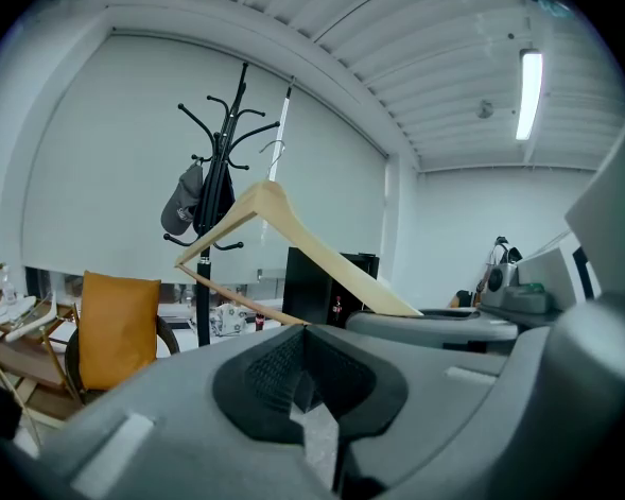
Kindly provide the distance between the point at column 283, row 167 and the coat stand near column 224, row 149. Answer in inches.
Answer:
They're about 29.5 inches apart.
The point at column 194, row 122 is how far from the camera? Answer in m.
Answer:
Its depth is about 0.695 metres.
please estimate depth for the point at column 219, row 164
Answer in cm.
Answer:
Maybe 47.9 centimetres.
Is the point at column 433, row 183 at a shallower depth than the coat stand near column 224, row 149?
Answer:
no
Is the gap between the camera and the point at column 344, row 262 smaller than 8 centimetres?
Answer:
no
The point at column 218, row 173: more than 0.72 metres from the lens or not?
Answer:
no
